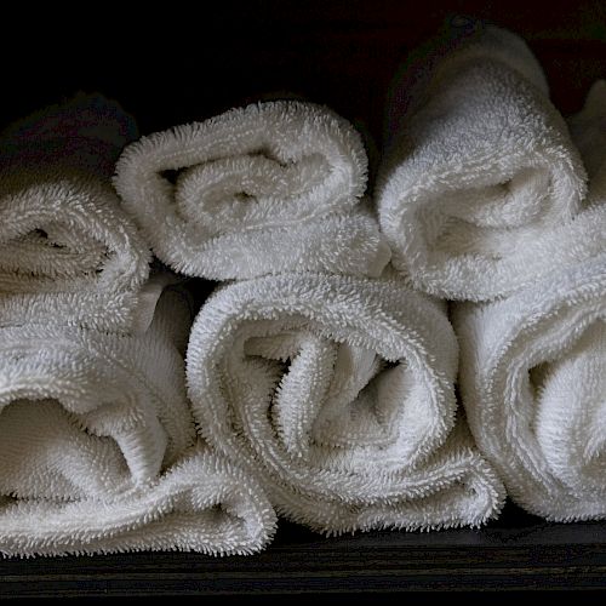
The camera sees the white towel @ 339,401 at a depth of fifty centimetres.
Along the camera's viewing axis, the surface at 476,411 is fifty centimetres out.
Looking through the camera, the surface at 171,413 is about fifty centimetres away.
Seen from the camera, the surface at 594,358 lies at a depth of forty-nine centimetres.
